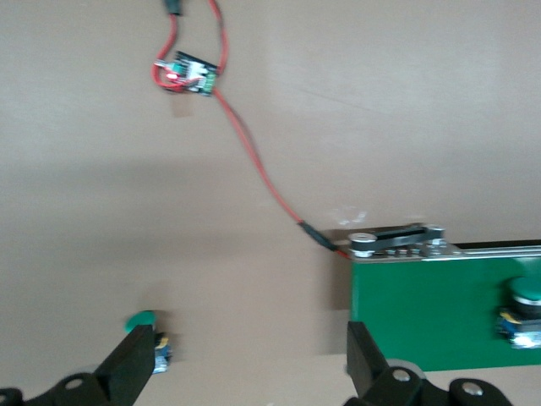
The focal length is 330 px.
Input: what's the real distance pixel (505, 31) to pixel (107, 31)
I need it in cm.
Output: Around 45.3 cm, point to point.
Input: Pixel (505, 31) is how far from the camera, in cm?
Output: About 37.9 cm from the camera.
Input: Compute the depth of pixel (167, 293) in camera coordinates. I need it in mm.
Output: About 432 mm.
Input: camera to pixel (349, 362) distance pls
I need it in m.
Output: Pixel (349, 362) sits about 0.145 m away.
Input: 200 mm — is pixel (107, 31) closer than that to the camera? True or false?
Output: false
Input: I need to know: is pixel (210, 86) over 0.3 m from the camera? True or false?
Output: true
